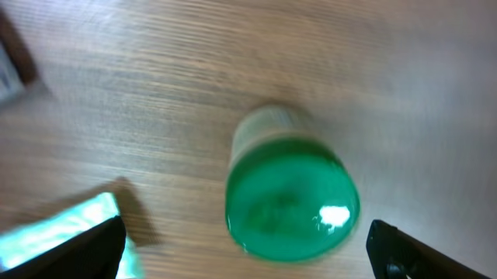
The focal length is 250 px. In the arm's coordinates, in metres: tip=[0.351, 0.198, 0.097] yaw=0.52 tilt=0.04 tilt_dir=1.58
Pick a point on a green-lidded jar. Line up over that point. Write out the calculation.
Green-lidded jar: at (293, 208)
Where the gripper would land: (245, 198)
Offset right in the image ~ 0.022 m
Offset up in the image ~ -0.003 m
Image right, in the arm's axes = (cos(yaw), sin(yaw)) = (cos(0.52), sin(0.52)) = (0.868, 0.497)
Image up, in the arm's axes = (-sin(yaw), cos(yaw)) = (-0.497, 0.868)
Move = offset right * image right + offset up * image up = 0.022 * (0.868, 0.497) + (-0.003) * (-0.497, 0.868) = (0.021, 0.008) m
New position = tip + move = (0.351, 0.198) + (0.021, 0.008) = (0.372, 0.206) m
Distance to move = sqrt(0.021**2 + 0.008**2) = 0.022 m
Lined up before moving (within 0.02 m)? 0.022 >= 0.02, so no
